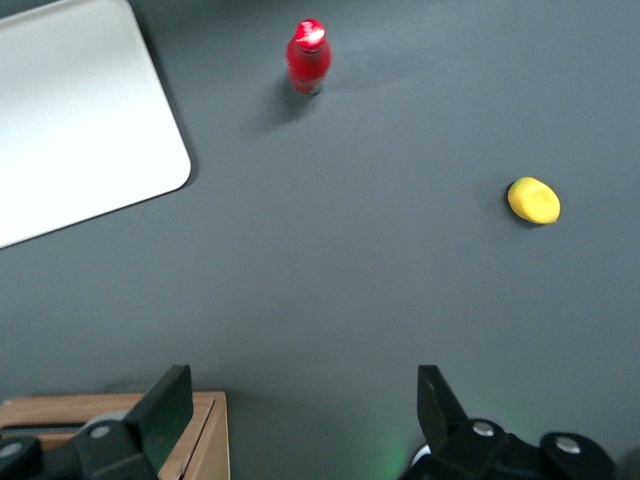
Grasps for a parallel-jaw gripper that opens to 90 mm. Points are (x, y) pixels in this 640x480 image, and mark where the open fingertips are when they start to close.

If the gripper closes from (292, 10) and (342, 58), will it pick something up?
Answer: Yes

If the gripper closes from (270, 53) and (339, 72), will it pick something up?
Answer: No

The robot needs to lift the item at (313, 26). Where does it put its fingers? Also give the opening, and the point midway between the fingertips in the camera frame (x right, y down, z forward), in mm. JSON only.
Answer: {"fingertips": [[283, 39], [331, 55]], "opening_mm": 52, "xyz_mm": [-17, -200, 397]}

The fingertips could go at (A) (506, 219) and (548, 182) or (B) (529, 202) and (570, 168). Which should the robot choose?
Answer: A

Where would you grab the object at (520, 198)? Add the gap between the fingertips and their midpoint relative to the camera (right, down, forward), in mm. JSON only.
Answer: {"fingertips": [[510, 220], [544, 181]], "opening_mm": 78, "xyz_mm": [316, -61, 597]}

